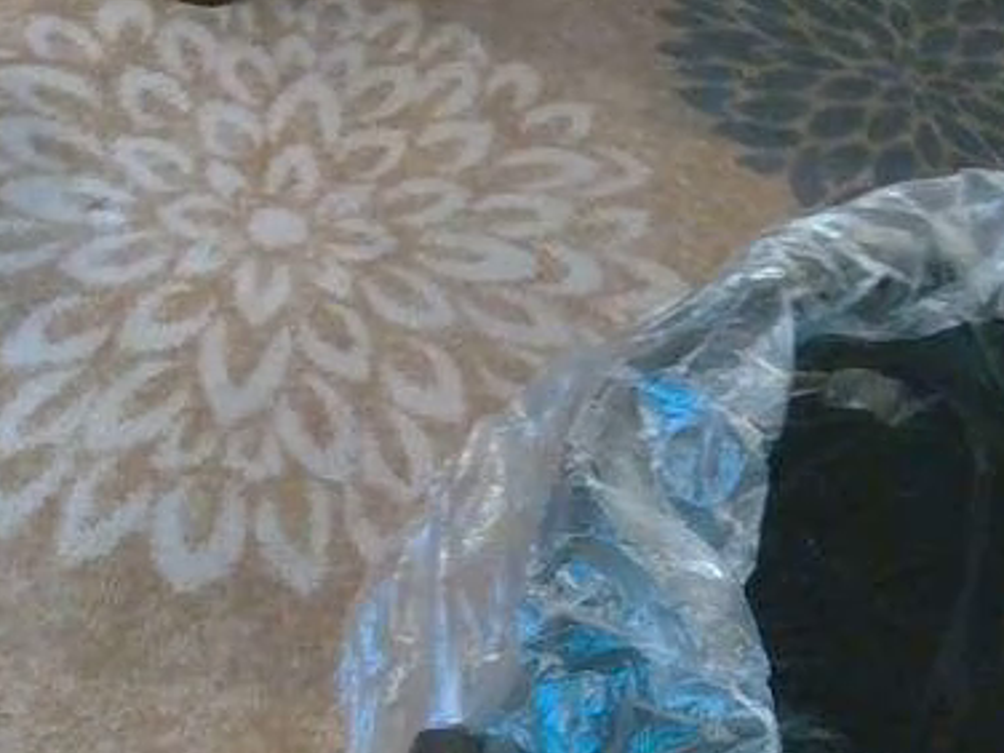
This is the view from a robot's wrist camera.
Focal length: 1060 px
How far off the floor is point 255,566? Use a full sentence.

Point 255,566 is 0.0 centimeters above the floor.

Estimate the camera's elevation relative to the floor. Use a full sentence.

The lens's height over the floor is 42.3 centimeters.

